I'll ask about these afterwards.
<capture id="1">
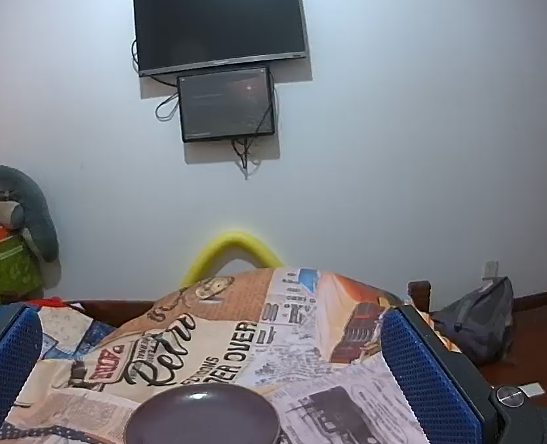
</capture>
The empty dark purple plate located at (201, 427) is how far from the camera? 1.6 feet
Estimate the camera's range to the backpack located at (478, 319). 4.8 feet
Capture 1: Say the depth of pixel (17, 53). 5.4 feet
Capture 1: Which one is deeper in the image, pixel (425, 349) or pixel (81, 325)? pixel (81, 325)
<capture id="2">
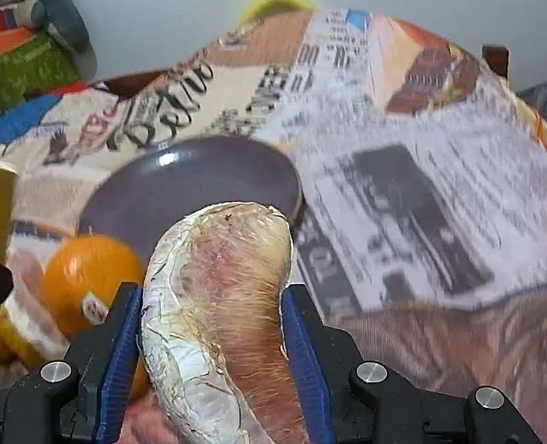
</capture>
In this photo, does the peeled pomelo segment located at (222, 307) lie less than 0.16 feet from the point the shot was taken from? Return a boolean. false
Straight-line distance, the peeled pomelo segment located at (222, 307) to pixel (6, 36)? 5.8 feet
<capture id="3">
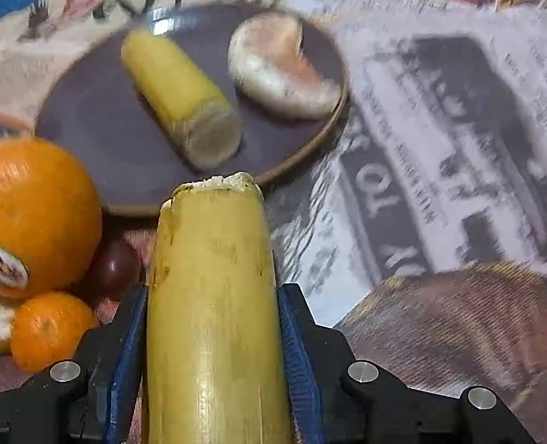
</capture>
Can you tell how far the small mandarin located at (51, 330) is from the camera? 0.4 feet
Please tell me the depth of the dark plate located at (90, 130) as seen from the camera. 0.7 feet
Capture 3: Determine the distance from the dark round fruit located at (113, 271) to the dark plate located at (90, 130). 0.4 feet
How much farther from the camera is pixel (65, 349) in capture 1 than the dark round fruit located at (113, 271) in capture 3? 2.9 feet
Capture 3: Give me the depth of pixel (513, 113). 0.7 feet
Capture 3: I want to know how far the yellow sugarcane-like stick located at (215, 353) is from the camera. 0.3 feet
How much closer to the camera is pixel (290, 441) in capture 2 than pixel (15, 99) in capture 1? 5.3 feet
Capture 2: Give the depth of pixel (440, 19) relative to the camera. 4.4 feet
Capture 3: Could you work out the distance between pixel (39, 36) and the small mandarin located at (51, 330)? 1.0 feet
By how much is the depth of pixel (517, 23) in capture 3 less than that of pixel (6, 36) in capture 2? 3.3 feet
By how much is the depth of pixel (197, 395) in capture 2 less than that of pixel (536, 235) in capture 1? 5.6 feet
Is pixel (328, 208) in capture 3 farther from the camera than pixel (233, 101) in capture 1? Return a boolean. false
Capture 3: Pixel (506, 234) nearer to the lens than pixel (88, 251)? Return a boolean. false
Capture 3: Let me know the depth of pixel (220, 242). 0.4 feet
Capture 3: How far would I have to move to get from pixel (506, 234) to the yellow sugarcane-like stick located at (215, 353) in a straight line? 0.5 feet
